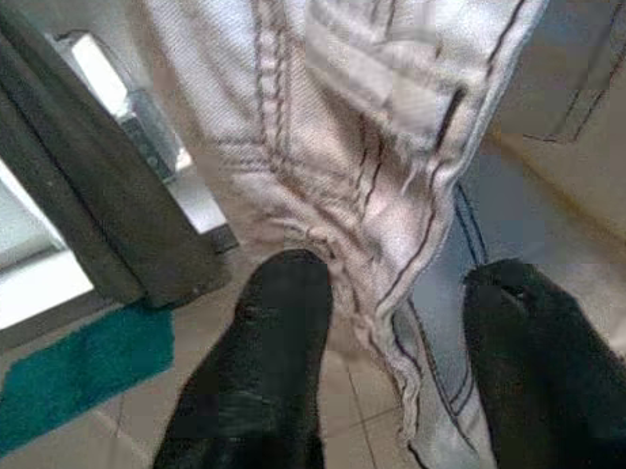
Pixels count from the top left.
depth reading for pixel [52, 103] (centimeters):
110
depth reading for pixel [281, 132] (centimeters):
16
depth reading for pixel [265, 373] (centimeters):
7
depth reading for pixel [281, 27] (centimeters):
14
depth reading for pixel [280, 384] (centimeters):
7
